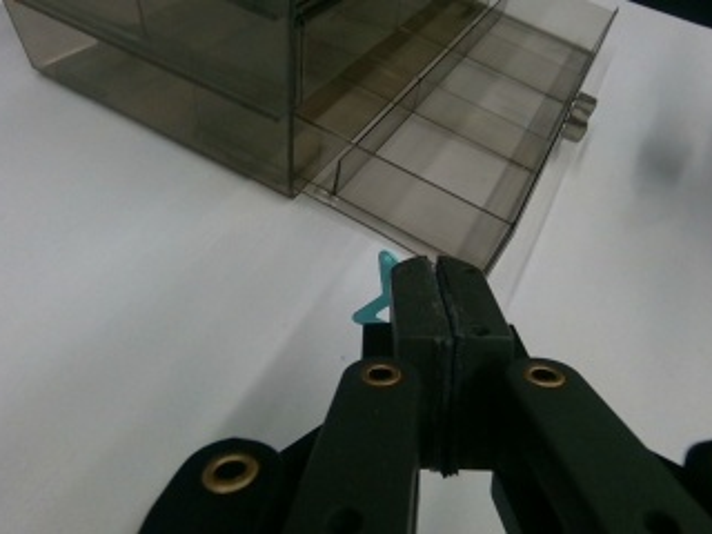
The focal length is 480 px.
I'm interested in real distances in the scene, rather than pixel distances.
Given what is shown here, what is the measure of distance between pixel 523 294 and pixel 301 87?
0.348 feet

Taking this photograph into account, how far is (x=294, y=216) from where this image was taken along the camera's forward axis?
0.185 m

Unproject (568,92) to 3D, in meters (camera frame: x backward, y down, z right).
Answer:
(-0.265, -0.099, 0.121)

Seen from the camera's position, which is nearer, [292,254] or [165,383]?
[165,383]

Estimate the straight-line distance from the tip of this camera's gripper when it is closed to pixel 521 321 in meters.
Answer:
0.070

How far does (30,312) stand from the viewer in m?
0.149

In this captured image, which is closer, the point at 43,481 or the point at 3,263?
the point at 43,481

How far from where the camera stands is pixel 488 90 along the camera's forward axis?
0.841 ft

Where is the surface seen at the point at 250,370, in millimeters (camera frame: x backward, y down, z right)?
(-146, 31, -31)

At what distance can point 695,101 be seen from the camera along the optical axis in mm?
281

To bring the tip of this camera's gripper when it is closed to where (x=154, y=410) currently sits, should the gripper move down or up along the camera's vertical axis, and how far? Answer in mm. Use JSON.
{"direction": "down", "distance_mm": 32}

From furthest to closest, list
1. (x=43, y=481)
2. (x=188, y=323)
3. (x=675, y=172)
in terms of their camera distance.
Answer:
(x=675, y=172)
(x=188, y=323)
(x=43, y=481)

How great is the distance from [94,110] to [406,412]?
0.204 metres

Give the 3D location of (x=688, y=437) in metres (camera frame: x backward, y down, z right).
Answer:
(-0.148, 0.055, 0.108)

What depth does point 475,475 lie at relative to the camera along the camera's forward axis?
13.2 centimetres

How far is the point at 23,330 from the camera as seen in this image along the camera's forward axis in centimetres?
14.6

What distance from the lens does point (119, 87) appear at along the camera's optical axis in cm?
19.6

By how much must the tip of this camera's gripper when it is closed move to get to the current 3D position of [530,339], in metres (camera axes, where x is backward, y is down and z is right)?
(-0.051, 0.018, 0.043)

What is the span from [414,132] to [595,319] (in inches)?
4.55

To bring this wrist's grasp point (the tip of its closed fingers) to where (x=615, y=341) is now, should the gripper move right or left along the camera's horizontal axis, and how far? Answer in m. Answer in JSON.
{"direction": "right", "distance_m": 0.076}

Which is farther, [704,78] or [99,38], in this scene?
[704,78]

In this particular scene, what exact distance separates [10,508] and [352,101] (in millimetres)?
196

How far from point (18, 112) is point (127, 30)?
6.6 cm

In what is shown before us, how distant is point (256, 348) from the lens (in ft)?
0.494

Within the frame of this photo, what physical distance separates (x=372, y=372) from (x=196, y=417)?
86 millimetres

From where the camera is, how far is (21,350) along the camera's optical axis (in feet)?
0.466

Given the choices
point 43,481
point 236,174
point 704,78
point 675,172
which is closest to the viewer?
point 43,481
